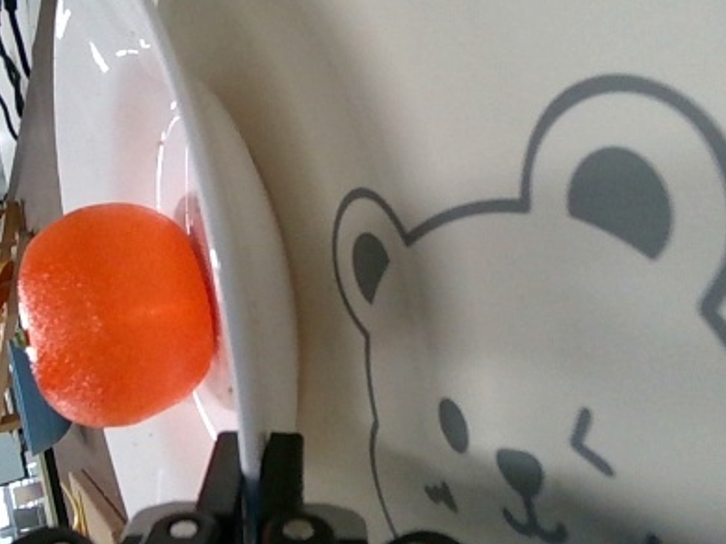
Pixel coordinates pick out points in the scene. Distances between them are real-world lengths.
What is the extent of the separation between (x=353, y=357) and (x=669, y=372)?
9.0cm

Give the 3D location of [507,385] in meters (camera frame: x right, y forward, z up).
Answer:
(0.025, 0.130, -0.020)

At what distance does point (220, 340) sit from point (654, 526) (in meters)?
0.154

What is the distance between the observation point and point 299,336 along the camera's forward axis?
205mm

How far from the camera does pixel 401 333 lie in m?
0.158

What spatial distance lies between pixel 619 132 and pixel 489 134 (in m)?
0.026

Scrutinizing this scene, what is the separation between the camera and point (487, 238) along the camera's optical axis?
0.127 meters

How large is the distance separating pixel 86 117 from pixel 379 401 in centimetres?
16.3

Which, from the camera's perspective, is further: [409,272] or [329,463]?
[329,463]

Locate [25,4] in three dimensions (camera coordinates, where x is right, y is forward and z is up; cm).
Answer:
(-30.6, 61.3, 24.2)

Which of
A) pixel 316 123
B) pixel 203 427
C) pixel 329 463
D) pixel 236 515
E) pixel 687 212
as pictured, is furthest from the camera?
pixel 203 427

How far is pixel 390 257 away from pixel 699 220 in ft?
0.239

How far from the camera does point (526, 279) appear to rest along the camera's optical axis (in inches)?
4.75

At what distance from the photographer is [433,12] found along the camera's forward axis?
126 mm

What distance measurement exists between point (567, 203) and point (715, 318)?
1.05 inches

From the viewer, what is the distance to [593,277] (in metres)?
0.108

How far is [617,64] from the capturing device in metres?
0.096

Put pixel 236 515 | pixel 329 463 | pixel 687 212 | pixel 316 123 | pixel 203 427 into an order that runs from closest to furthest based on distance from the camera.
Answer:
pixel 687 212, pixel 236 515, pixel 316 123, pixel 329 463, pixel 203 427

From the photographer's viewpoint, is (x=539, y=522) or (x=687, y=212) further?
(x=539, y=522)

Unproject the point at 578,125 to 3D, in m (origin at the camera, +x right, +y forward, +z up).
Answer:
(0.031, 0.105, 0.021)

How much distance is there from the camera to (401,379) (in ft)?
0.530

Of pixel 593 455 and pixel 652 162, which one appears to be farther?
pixel 593 455

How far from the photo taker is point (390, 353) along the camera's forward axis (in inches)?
6.43
